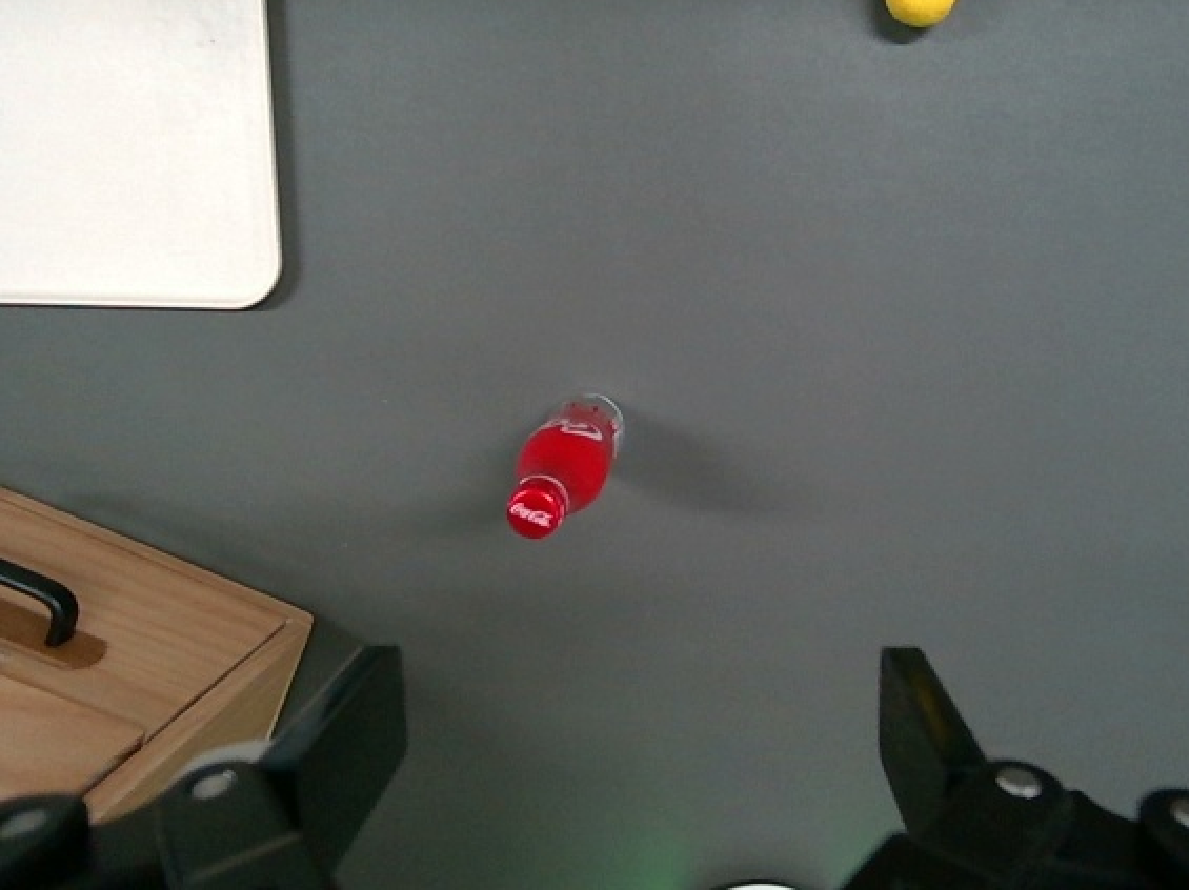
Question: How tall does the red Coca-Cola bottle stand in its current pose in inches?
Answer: 7.3 in

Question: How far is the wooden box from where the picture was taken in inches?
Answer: 20.0 in

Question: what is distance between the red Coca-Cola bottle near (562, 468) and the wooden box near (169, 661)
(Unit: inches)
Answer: 11.6 in

